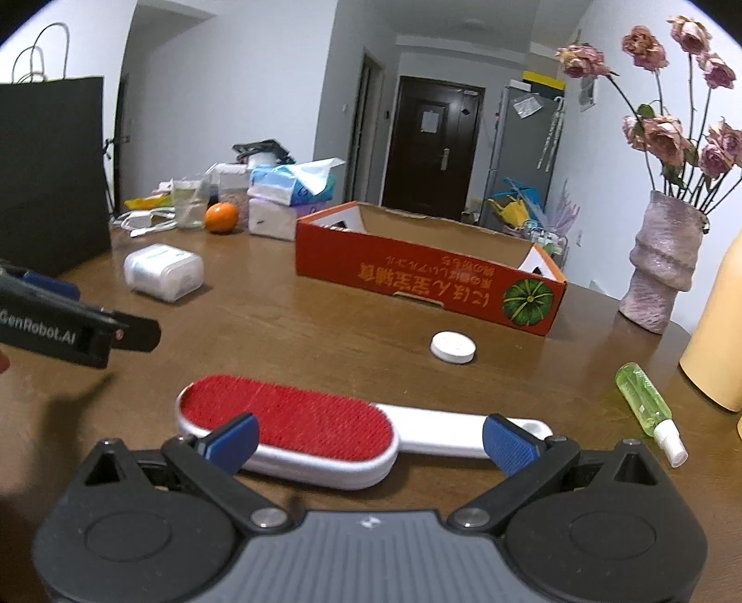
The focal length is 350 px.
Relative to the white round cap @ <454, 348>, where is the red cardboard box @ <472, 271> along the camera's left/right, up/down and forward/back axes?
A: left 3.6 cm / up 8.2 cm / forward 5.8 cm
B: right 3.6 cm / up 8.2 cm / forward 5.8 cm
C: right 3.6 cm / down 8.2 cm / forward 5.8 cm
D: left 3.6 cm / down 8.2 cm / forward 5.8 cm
B
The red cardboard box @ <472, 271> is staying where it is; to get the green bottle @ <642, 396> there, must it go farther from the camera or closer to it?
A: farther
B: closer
A
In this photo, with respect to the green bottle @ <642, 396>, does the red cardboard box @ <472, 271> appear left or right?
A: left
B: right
A
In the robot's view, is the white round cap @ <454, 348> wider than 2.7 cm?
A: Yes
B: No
A
